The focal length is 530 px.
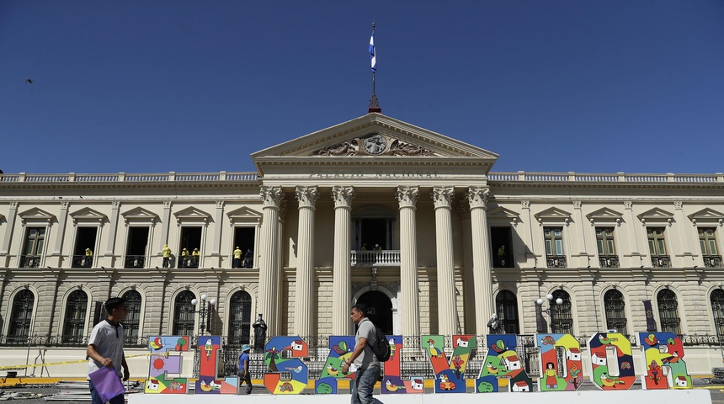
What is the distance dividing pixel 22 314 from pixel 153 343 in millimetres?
19611

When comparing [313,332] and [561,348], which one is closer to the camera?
[561,348]

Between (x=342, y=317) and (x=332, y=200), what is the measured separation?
7148 millimetres

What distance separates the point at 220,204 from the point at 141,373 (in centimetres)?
1013

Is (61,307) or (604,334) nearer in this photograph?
(604,334)

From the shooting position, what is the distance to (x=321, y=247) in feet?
94.9

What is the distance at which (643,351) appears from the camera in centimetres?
1215

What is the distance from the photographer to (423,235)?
2920 cm

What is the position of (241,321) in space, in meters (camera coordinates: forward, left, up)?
(28.31, 6.51, -6.46)

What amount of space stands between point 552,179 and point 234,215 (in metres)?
18.3

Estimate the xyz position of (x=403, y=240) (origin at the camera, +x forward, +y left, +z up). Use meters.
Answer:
(25.98, -2.06, -1.89)

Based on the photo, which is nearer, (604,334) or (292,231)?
(604,334)

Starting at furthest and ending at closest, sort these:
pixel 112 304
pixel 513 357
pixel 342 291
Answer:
pixel 342 291 > pixel 513 357 > pixel 112 304

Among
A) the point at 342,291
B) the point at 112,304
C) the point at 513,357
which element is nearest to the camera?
the point at 112,304

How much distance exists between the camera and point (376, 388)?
56.3 ft

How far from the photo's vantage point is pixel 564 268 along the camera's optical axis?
2872 cm

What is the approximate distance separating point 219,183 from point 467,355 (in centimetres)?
1980

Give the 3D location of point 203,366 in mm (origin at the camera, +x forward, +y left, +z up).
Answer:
(13125, 3962, -4109)

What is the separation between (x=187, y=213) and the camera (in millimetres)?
29922

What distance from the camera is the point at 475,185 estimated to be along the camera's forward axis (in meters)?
26.8

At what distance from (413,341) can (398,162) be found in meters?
9.13

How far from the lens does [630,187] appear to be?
3011cm

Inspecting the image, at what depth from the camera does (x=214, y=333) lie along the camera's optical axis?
92.2 feet
